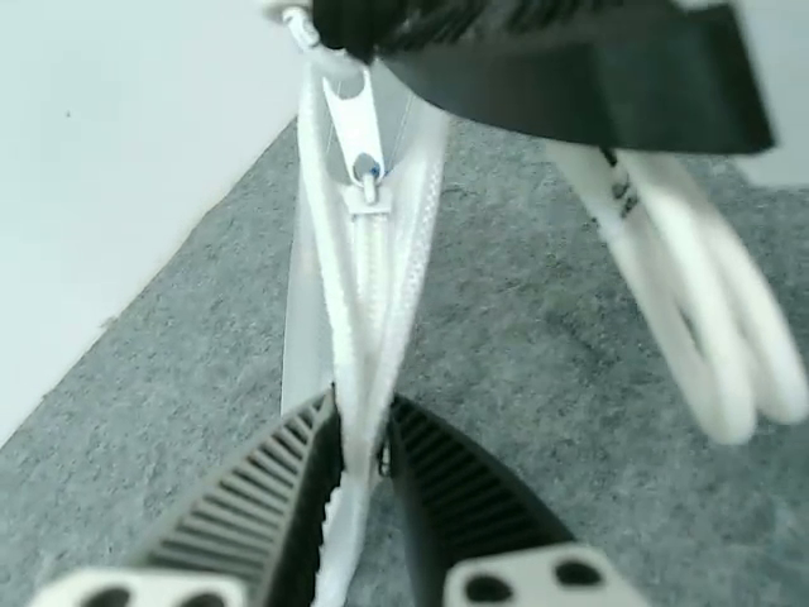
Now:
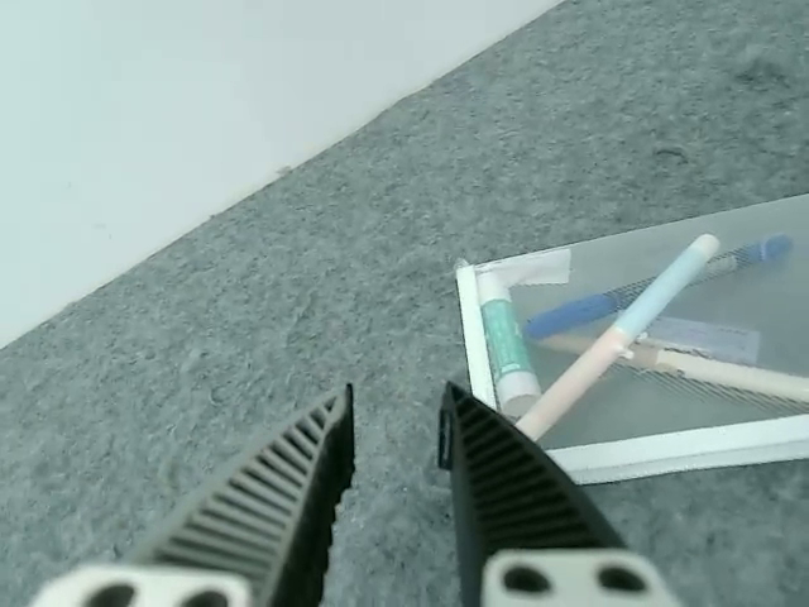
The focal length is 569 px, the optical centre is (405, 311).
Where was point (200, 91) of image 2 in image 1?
out of view
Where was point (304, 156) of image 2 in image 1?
[131, 297]
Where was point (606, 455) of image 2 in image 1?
hidden
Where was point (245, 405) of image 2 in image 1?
hidden
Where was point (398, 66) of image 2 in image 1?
[197, 181]
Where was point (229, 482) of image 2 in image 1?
on the gripper
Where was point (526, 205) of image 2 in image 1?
hidden
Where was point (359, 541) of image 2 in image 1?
out of view
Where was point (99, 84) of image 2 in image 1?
out of view
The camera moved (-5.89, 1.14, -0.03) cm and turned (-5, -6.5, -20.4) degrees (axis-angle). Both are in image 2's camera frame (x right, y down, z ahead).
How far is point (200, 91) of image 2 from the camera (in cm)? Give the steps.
In image 1: out of view, so can't triangulate
Depth: about 41.4 cm
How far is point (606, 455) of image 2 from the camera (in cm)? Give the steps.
In image 1: hidden, so can't triangulate
Depth: about 23.4 cm
